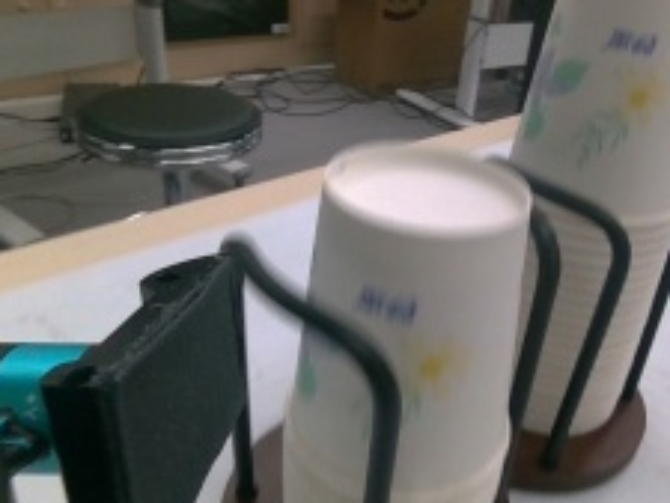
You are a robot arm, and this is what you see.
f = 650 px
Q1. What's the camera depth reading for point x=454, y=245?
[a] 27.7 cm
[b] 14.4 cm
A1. b

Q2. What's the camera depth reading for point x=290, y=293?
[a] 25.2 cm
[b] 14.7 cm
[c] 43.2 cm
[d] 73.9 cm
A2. b

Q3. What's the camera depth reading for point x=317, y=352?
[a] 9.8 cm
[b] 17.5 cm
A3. b

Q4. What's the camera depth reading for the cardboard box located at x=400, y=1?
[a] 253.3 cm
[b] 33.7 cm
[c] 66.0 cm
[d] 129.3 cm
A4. a

